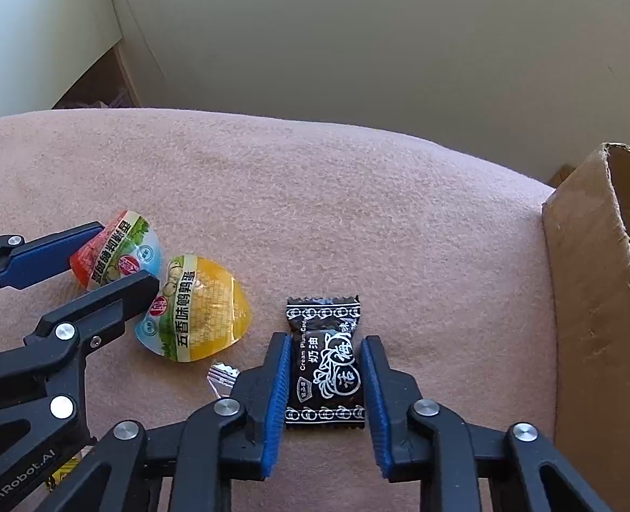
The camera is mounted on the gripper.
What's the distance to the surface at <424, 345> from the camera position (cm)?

about 12.4 cm

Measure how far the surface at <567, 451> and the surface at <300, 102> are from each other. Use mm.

about 637 mm

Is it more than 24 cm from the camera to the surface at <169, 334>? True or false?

false

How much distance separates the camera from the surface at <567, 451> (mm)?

about 88 mm

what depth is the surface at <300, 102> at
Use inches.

about 23.1 in

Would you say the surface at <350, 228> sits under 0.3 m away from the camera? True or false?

true

